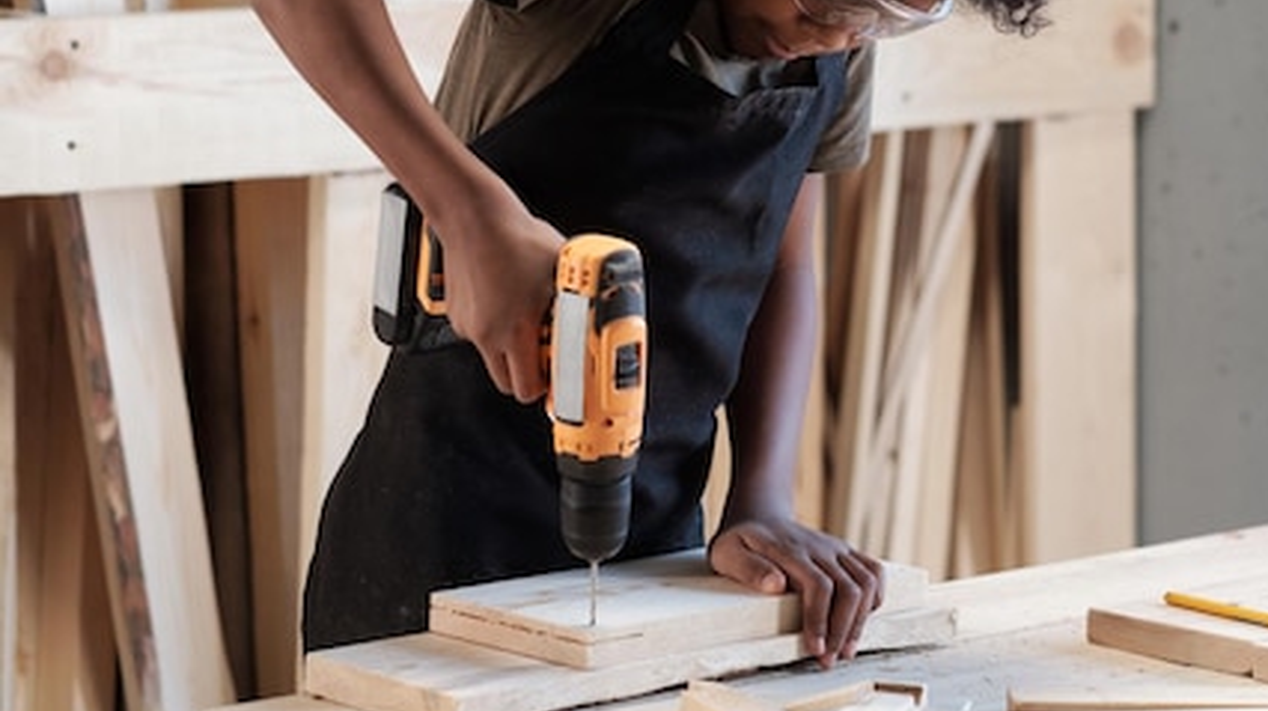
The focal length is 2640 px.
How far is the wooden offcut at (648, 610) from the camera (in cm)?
208.0
